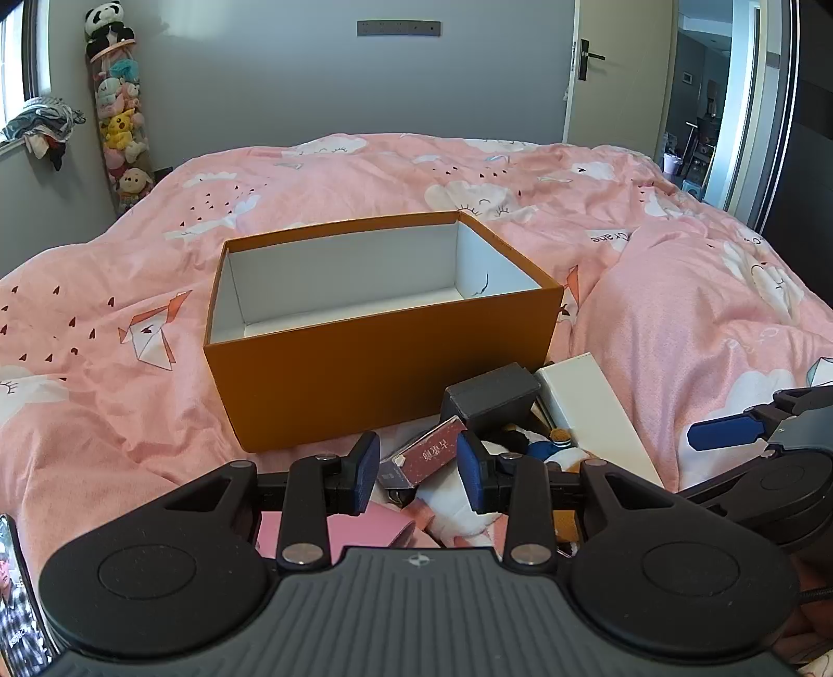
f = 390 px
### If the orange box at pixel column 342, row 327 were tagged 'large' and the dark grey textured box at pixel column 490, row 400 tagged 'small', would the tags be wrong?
no

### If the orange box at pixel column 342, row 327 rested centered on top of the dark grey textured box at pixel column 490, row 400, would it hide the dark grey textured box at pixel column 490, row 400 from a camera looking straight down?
yes

